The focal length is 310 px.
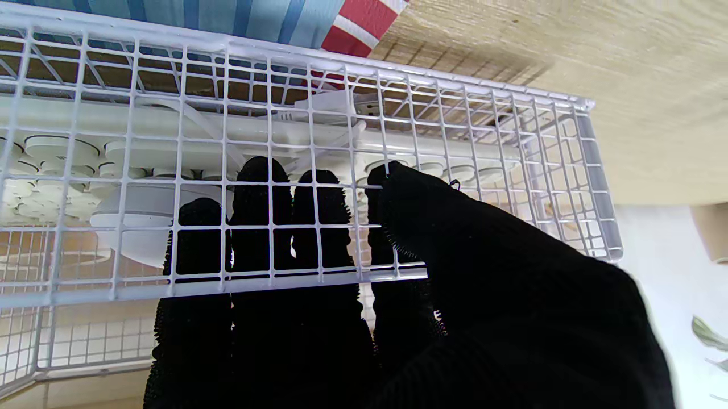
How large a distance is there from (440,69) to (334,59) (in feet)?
0.213

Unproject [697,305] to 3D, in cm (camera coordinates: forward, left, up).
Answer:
(58.5, -66.3, -19.2)

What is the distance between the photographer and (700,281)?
23.86 inches

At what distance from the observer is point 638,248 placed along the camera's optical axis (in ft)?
1.994

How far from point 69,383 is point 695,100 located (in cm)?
56.4

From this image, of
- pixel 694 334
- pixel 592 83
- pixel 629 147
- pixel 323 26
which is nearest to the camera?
pixel 323 26

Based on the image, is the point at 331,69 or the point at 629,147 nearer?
the point at 331,69

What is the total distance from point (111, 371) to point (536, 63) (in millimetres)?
429

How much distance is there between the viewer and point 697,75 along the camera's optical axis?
0.594 ft

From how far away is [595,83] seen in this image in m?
0.185

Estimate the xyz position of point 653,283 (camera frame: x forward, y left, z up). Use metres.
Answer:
(0.585, -0.573, -0.148)

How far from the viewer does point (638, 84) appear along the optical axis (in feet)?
0.617

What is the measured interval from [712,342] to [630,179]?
1.409 feet

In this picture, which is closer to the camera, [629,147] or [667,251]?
[629,147]

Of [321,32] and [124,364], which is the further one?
[124,364]

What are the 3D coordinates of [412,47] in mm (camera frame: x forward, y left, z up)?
(142, -27, 73)

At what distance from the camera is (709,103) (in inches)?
8.52

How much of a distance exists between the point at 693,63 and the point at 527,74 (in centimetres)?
9.5

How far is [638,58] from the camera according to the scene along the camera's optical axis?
162 millimetres

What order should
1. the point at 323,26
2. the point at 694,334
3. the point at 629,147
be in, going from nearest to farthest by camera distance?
the point at 323,26 < the point at 629,147 < the point at 694,334

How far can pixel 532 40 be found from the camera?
143mm

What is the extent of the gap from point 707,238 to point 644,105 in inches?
27.95

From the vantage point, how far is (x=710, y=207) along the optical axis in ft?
2.214
